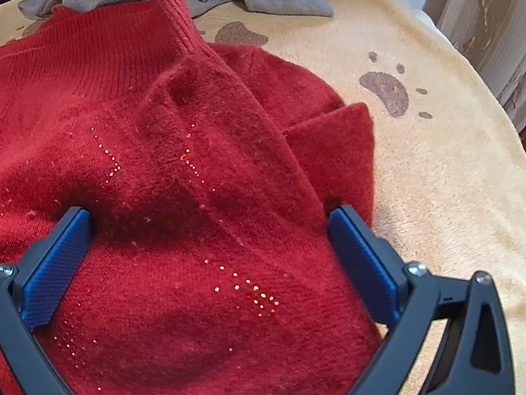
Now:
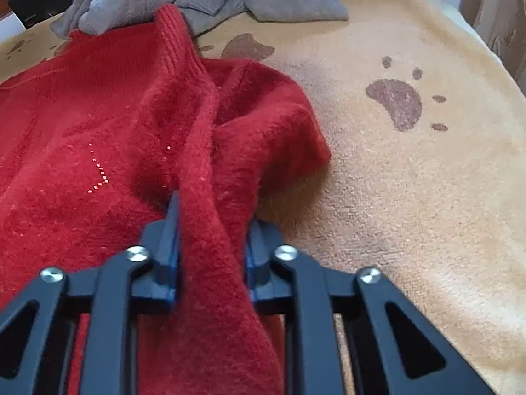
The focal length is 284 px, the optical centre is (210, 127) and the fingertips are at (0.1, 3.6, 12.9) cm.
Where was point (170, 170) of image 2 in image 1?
[197, 147]
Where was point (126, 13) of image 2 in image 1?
out of view
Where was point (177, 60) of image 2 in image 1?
[185, 38]
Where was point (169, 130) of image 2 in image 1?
[192, 109]
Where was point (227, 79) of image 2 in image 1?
[236, 63]
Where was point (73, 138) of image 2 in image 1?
[71, 122]
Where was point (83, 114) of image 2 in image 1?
[76, 95]
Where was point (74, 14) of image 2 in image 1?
out of view
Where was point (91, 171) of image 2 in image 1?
[100, 157]
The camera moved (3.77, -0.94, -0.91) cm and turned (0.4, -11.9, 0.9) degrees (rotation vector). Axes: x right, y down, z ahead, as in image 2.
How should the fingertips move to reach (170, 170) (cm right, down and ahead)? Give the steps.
In image 1: (197, 147)
Lens distortion: small
Corrected for the turn = (197, 147) rotated by (-0.4, 11.9, -0.9) degrees = (257, 149)
Parallax in x = 257 - 170 = 87 px
Pixels from centre = 257 - 210 = 47 px
Depth = (focal length × move right - pixels from centre × move ahead) / parallax = (284 × 3.77 - 47 × (-0.91)) / 87 = (1070.68 - (-42.77)) / 87 = 1113.45 / 87 = 12.8 cm
Right of the camera = (x - centre x) × depth / focal length = (170 - 210) × 12.8 / 284 = -1.8 cm
Down from the camera = (y - centre y) × depth / focal length = (170 - 127) × 12.8 / 284 = 1.9 cm
Offset = (right, down, depth) - fingertips = (-1.8, 1.9, 12.8) - (0.1, 3.6, 12.9) = (-1.9, -1.7, -0.1) cm
If I closed now, would that point be between the fingertips? maybe
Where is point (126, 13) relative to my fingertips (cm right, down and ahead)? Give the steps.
In image 1: out of view, so can't triangulate
Depth ≈ 20.8 cm
Right of the camera ≈ -6.8 cm
Down from the camera ≈ -9.2 cm
Offset = (right, down, depth) - fingertips = (-6.8, -9.2, 20.8) - (0.1, 3.6, 12.9) = (-6.9, -12.8, 7.9) cm
If I closed now, would that point be between the fingertips? no
